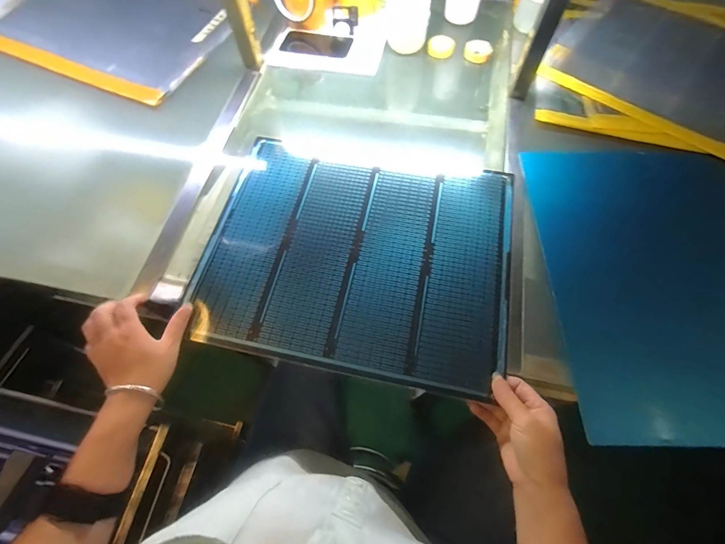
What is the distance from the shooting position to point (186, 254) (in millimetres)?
508

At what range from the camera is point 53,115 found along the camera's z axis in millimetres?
937

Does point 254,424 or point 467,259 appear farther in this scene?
point 254,424

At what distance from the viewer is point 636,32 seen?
0.697 meters

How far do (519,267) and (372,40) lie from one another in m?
0.549

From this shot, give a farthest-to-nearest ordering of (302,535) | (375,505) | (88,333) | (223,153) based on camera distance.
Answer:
(223,153), (88,333), (375,505), (302,535)

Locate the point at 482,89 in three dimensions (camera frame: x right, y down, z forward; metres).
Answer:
(0.223, -0.338, 0.635)

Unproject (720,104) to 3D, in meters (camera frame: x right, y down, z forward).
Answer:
(0.623, -0.292, 0.595)

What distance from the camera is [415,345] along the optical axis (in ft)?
1.423

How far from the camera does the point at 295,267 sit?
489mm

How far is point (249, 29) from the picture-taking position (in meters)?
0.616

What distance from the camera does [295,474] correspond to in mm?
332

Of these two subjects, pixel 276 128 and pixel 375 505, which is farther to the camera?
pixel 276 128

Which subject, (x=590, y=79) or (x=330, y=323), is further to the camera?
(x=590, y=79)

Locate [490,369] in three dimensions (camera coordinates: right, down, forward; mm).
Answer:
(156, 119, 415)

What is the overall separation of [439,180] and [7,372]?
124.8 cm

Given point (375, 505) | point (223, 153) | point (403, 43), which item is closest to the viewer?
point (375, 505)

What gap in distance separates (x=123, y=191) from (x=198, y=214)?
148mm

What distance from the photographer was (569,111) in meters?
0.603

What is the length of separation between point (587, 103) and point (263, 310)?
652 mm

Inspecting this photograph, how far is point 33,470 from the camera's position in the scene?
0.321 meters

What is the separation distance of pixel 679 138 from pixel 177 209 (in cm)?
80.9

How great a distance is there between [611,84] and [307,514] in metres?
0.813
